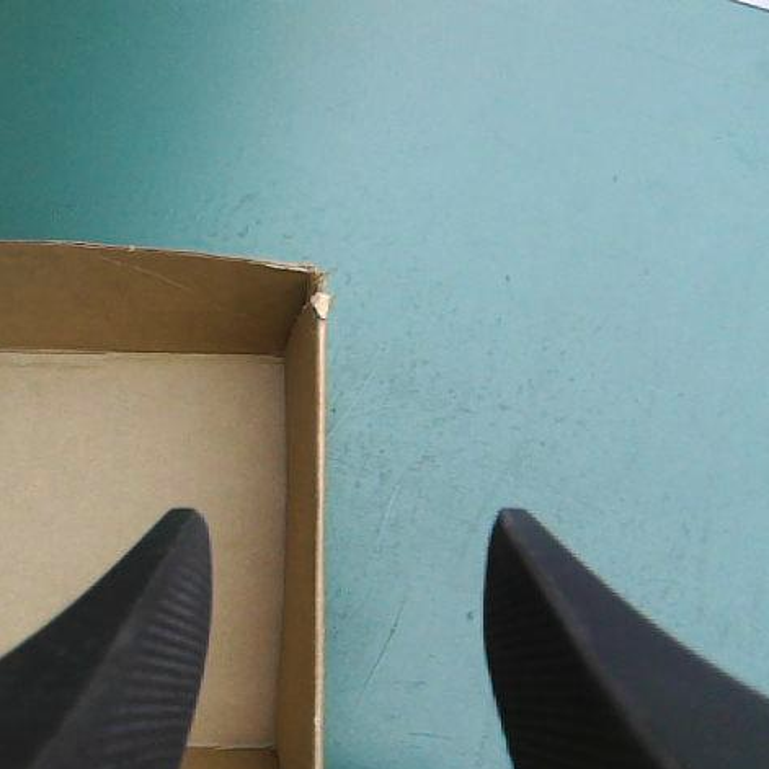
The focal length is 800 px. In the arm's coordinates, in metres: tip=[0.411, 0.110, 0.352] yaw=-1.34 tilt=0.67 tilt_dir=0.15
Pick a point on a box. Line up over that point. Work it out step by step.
Box: at (23, 399)
Going straight down, the gripper lands at: (294, 592)
Gap right in the picture ≈ -0.123 m
Gap up in the picture ≈ 0.079 m
Picture right, in the arm's axes = (cos(yaw), sin(yaw)) = (cos(-1.34), sin(-1.34)) = (0.229, -0.973)
Picture up, in the arm's axes = (-sin(yaw), cos(yaw)) = (0.973, 0.229)
Move = gap right * picture right + gap up * picture up = -0.123 * (0.229, -0.973) + 0.079 * (0.973, 0.229) = (0.049, 0.138) m
Goal = tip + move = (0.411, 0.110) + (0.049, 0.138) = (0.460, 0.248) m
Distance to move = sqrt(0.049^2 + 0.138^2) = 0.146 m
Lined up before moving (within 0.02 m)? 0.146 >= 0.02, so no
